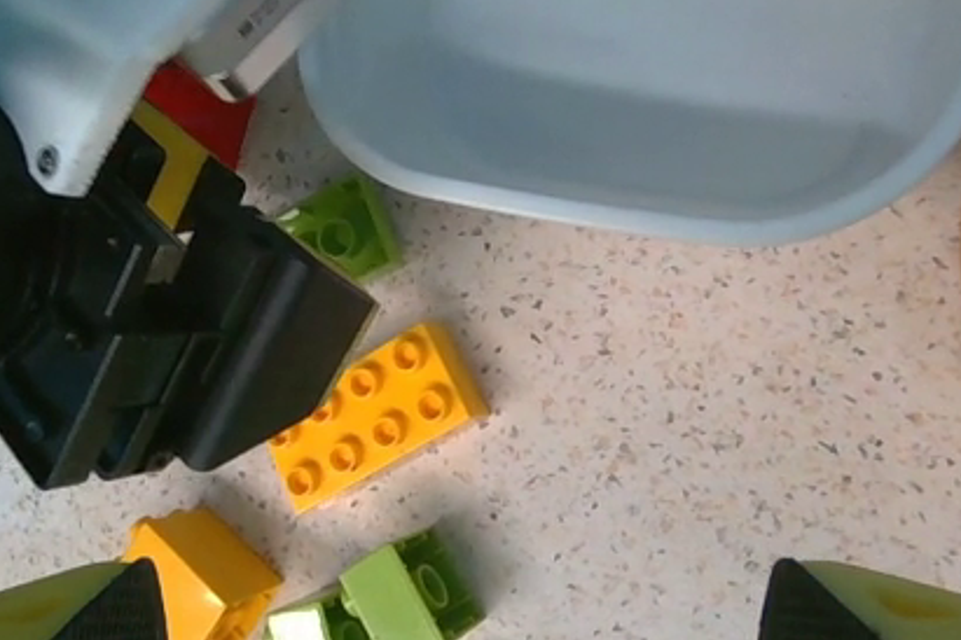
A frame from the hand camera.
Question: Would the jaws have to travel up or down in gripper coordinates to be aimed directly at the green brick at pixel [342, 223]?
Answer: down

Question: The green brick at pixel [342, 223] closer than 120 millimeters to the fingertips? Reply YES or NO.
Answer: NO

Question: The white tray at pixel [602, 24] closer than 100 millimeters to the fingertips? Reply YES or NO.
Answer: NO

